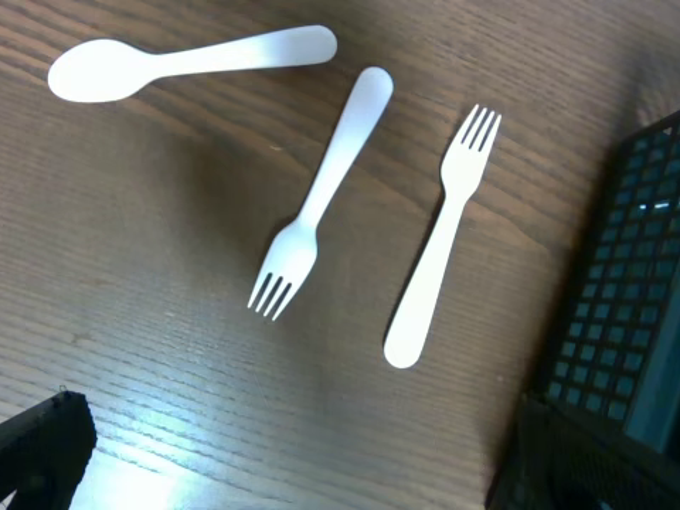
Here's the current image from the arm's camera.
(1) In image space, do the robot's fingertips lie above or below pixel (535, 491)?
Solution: The robot's fingertips appear above pixel (535, 491) in the camera image.
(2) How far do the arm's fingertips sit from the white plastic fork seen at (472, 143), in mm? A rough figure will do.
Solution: Estimated at 240 millimeters.
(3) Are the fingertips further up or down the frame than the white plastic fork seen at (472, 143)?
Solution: The fingertips are further down in the frame.
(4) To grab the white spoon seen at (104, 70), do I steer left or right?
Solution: Left, as far as I can tell.
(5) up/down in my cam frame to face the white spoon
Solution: Head up to aim at the white spoon.
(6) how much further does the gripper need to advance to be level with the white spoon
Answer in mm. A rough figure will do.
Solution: Something like 196 millimeters.
